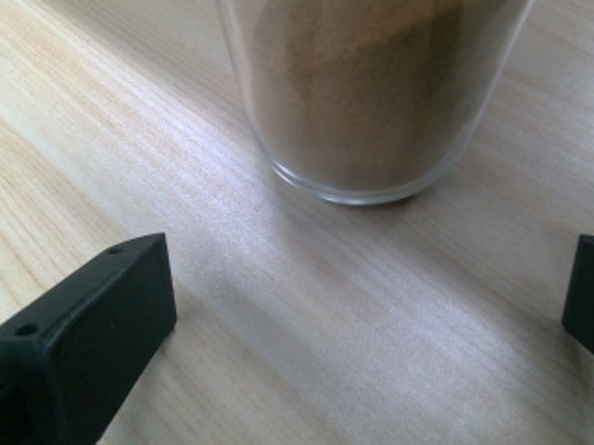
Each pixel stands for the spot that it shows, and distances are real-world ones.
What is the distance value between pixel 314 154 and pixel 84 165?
0.300 feet

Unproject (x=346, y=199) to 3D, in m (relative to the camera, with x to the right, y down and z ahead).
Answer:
(0.017, -0.008, 0.134)

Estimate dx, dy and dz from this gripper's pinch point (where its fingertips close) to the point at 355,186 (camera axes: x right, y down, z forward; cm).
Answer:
(0.0, -1.8, 1.6)

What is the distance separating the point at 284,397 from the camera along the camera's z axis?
114 mm

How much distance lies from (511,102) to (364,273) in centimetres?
9.9

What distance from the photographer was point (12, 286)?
135 mm

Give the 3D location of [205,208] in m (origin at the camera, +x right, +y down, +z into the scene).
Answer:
(-0.032, -0.005, 0.144)

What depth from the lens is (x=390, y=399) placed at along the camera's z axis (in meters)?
0.112

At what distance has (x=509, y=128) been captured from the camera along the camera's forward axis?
15.4cm

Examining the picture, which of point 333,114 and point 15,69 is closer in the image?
point 333,114

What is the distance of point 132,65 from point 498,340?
0.585 feet

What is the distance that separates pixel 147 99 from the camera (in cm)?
17.0

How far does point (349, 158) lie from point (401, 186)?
0.076ft

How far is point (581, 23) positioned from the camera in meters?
0.180

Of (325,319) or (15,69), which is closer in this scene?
(325,319)

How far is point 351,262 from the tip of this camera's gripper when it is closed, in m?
0.022

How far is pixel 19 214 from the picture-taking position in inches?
5.80

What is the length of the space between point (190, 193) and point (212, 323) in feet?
0.158

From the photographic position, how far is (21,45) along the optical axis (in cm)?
18.8

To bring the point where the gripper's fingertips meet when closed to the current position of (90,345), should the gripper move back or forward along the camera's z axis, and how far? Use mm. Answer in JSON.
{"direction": "back", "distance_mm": 45}

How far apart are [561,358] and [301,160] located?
9.8cm

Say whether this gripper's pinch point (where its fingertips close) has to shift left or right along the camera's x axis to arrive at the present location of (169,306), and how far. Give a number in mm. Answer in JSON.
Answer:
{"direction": "left", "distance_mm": 47}

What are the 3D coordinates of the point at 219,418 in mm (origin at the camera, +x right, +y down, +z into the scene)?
(-21, 54, 113)

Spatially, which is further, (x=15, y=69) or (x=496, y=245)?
(x=15, y=69)

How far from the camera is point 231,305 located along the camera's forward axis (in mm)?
128
